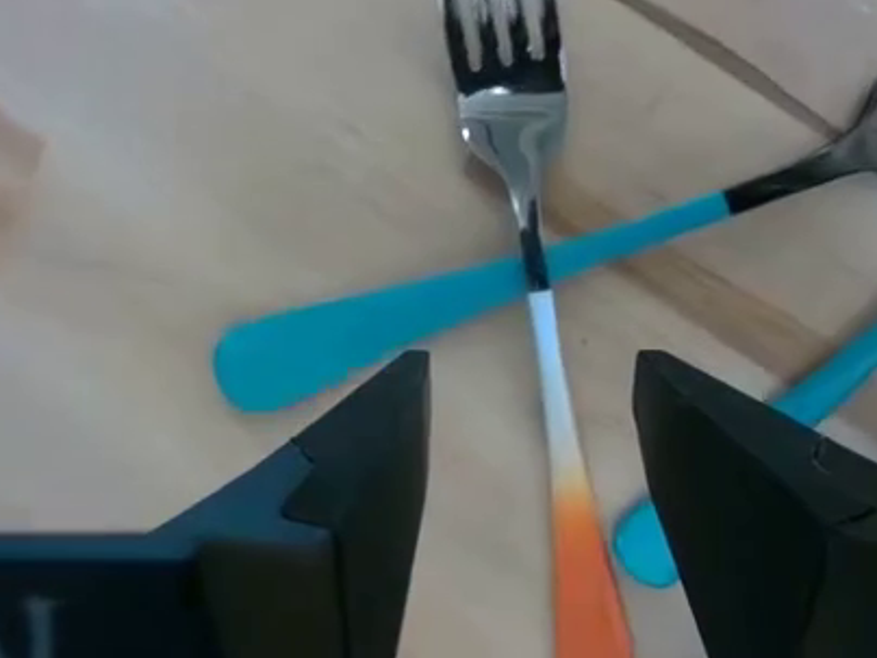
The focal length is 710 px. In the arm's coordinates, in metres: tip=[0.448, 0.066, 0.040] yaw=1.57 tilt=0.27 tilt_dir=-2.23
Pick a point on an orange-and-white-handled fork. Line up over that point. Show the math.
Orange-and-white-handled fork: at (558, 413)
Going straight down, the gripper lands at: (574, 323)
Offset right in the image: about -0.002 m
Offset up in the image: about -0.019 m
Image right, in the arm's axes = (cos(yaw), sin(yaw)) = (cos(1.57), sin(1.57)) = (0.001, 1.000)
Image up, in the arm's axes = (-sin(yaw), cos(yaw)) = (-1.000, 0.001)
Move = offset right * image right + offset up * image up = -0.002 * (0.001, 1.000) + (-0.019) * (-1.000, 0.001) = (0.019, -0.002) m
Target = tip + move = (0.448, 0.066) + (0.019, -0.002) = (0.467, 0.064) m
Distance to move = sqrt(0.019^2 + (-0.002)^2) = 0.019 m
Lined up before moving (within 0.02 m)? 0.019 < 0.02, so yes
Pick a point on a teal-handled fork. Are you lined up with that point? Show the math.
Teal-handled fork: at (422, 315)
Going straight down, the gripper lands at: (574, 323)
Offset right in the image: about -0.031 m
Offset up in the image: about 0.001 m
Image right, in the arm's axes = (cos(yaw), sin(yaw)) = (cos(1.57), sin(1.57)) = (0.001, 1.000)
Image up, in the arm's axes = (-sin(yaw), cos(yaw)) = (-1.000, 0.001)
Move = offset right * image right + offset up * image up = -0.031 * (0.001, 1.000) + 0.001 * (-1.000, 0.001) = (-0.001, -0.031) m
Target = tip + move = (0.448, 0.066) + (-0.001, -0.031) = (0.447, 0.035) m
Distance to move = sqrt((-0.001)^2 + (-0.031)^2) = 0.031 m
Lined up (within 0.02 m)? 0.031 >= 0.02, so no
